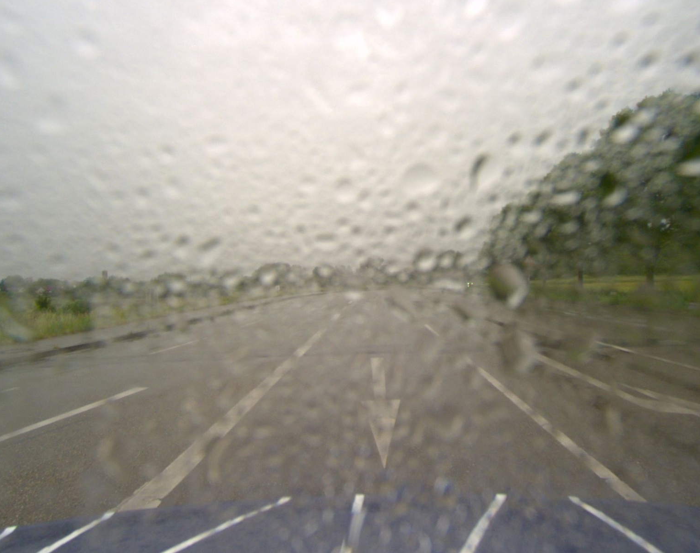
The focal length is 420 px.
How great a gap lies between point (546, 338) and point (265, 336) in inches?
329

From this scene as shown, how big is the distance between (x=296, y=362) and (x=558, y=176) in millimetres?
34220

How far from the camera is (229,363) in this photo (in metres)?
9.10

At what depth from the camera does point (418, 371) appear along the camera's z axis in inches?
295

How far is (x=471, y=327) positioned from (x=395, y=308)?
9427mm

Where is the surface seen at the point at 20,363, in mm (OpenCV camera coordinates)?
(-8112, 2148, 10491)

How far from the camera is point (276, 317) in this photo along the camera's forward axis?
67.2 feet

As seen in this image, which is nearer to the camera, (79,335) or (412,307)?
(79,335)

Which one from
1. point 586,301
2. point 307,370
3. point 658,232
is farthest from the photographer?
point 658,232

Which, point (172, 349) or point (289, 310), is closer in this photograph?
point (172, 349)

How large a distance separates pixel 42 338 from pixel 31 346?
41.0 inches

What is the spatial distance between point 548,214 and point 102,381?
3338 cm

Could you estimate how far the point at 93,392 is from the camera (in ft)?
23.7

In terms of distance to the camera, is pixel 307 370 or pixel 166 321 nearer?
pixel 307 370

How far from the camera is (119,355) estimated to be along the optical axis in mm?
11486

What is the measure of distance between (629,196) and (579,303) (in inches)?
257

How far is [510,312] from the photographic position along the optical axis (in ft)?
62.3

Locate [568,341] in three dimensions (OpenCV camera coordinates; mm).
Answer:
(5306, 1594, 9956)

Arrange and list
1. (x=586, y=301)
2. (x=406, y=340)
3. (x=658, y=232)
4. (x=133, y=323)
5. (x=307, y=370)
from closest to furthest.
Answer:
(x=307, y=370) < (x=406, y=340) < (x=133, y=323) < (x=586, y=301) < (x=658, y=232)

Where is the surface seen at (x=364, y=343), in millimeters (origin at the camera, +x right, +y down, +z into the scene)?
(415, 1783, 11038)

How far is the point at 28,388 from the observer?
7929 millimetres

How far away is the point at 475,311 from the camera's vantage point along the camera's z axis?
19.8 metres

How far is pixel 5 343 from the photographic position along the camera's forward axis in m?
12.5
